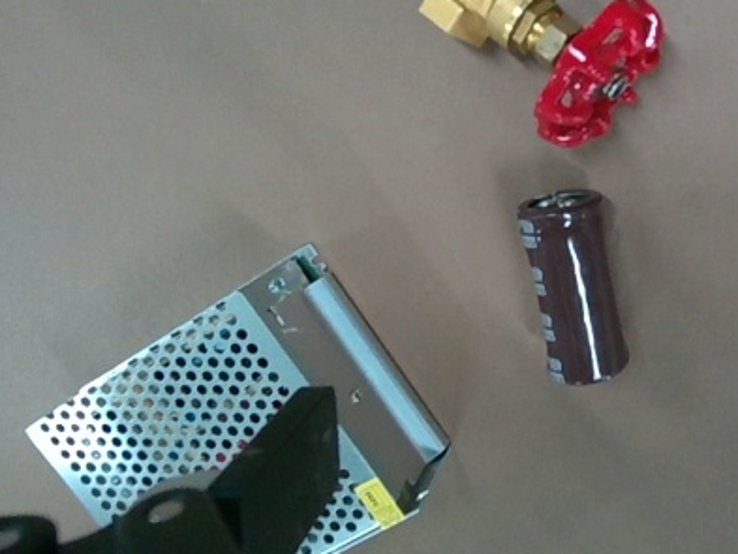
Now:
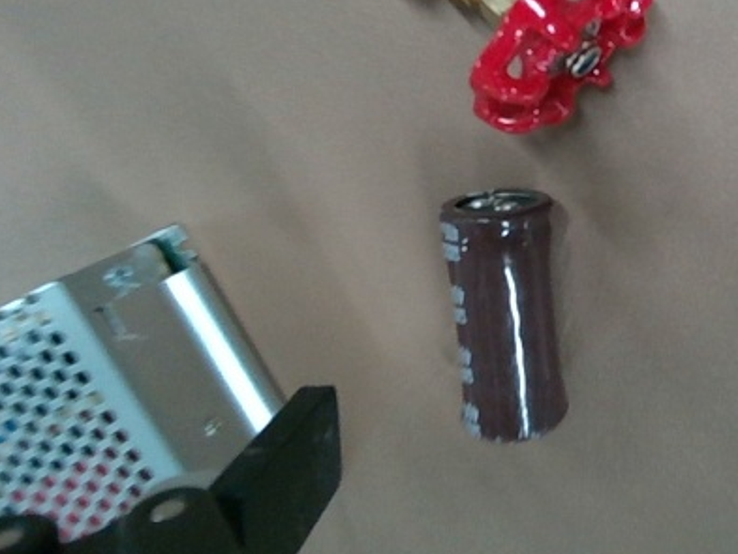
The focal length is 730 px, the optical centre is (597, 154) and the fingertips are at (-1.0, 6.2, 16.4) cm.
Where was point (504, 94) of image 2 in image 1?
[559, 119]
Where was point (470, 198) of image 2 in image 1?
[538, 199]
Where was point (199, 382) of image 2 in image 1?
[341, 362]
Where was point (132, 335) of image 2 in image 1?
[292, 328]
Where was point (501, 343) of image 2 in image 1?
[573, 308]
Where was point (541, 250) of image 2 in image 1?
[597, 234]
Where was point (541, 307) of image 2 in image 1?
[601, 278]
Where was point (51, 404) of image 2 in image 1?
[241, 384]
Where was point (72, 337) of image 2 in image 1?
[252, 332]
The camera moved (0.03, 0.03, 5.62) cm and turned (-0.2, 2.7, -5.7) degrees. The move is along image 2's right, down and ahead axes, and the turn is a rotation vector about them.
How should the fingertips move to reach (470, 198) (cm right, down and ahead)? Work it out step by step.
Same point in image 1: (538, 199)
Lens distortion: small
Without the rotation = (538, 199) rotated by (0.2, -2.7, 5.7) degrees = (499, 189)
Shift in x = 499 - 470 = 29 px
Pixels from centre = 499 - 597 = -98 px
Depth = (focal length * move right - pixels from centre * move ahead) / shift = (730 * 0.03 - (-98) * 5.62) / 29 = (21.9 - (-550.76)) / 29 = 572.66 / 29 = 19.7 cm
Right of the camera = (x - centre x) * depth / focal length = (470 - 597) * 19.7 / 730 = -3.4 cm
Down from the camera = (y - centre y) * depth / focal length = (198 - 154) * 19.7 / 730 = 1.2 cm
Offset = (right, down, depth) - fingertips = (-3.4, 1.2, 19.7) - (-1.0, 6.2, 16.4) = (-2.4, -5.0, 3.3) cm
Is that point where the fingertips would close? no
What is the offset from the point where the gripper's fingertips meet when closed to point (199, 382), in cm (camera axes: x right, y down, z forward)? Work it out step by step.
Same point in image 1: (341, 362)
Lens distortion: small
Without the rotation = (341, 362) rotated by (0.2, -2.7, 5.7) degrees = (282, 334)
Shift in x = 282 - 199 = 83 px
Pixels from centre = 282 - 597 = -315 px
Depth = (focal length * move right - pixels from centre * move ahead) / shift = (730 * 0.03 - (-315) * 5.62) / 83 = (21.9 - (-1770.3)) / 83 = 1792.2 / 83 = 21.6 cm
Right of the camera = (x - centre x) * depth / focal length = (199 - 597) * 21.6 / 730 = -11.8 cm
Down from the camera = (y - centre y) * depth / focal length = (382 - 154) * 21.6 / 730 = 6.7 cm
Offset = (right, down, depth) - fingertips = (-11.8, 6.7, 21.6) - (-1.0, 6.2, 16.4) = (-10.8, 0.5, 5.2) cm
Is that point where the fingertips would close? no
